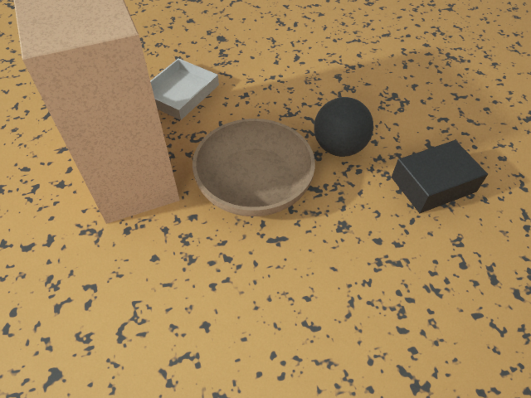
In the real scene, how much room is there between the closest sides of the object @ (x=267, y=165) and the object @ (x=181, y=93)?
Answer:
~0.059 m.
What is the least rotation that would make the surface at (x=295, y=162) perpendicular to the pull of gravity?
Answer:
~38°.
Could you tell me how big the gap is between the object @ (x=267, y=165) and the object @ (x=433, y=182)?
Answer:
~0.076 m.
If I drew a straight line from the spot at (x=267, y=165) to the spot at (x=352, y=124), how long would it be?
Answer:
~0.089 m.
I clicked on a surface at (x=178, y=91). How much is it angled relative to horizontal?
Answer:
~0°.
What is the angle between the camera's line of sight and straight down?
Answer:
~37°.
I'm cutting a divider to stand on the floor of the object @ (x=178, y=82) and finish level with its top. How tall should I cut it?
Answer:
~0.013 m.
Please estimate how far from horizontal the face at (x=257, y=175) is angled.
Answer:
~0°.
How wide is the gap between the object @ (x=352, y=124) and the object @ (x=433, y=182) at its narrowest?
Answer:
~0.033 m.
